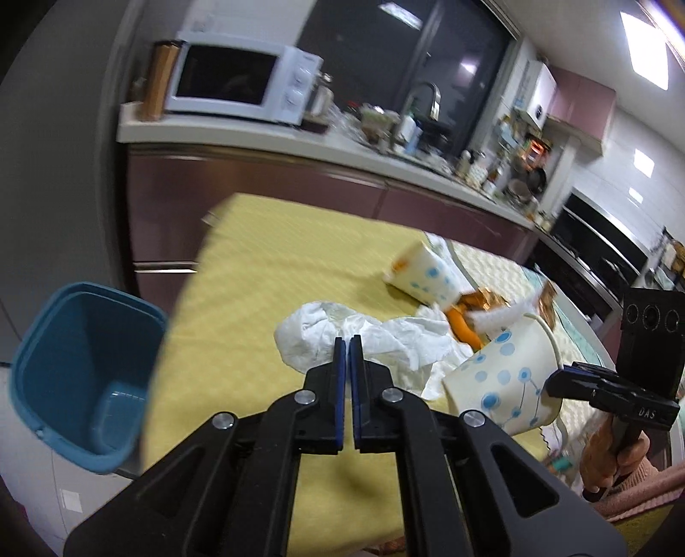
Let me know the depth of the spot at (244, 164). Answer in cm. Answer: approximately 55.0cm
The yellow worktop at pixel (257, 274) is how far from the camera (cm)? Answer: approximately 26.5cm
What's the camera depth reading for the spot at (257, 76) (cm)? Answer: approximately 55.5cm
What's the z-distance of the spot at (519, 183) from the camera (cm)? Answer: approximately 197.1cm
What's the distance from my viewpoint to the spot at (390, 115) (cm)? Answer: approximately 107.3cm
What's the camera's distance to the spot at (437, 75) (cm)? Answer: approximately 126.1cm
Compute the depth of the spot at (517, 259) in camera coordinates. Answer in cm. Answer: approximately 171.5cm
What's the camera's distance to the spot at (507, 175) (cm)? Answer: approximately 197.2cm
